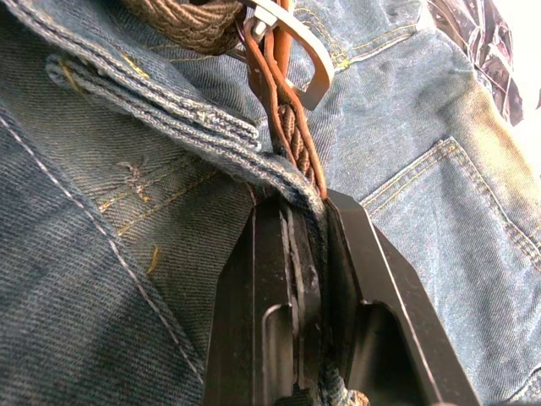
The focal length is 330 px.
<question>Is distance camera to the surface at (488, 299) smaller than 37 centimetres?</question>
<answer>Yep.</answer>
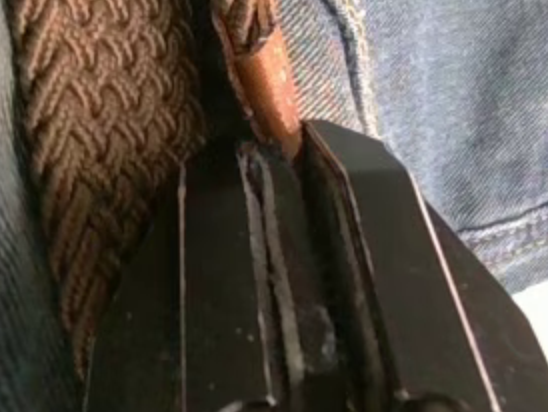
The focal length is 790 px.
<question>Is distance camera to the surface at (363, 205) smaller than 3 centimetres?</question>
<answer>Nope.</answer>
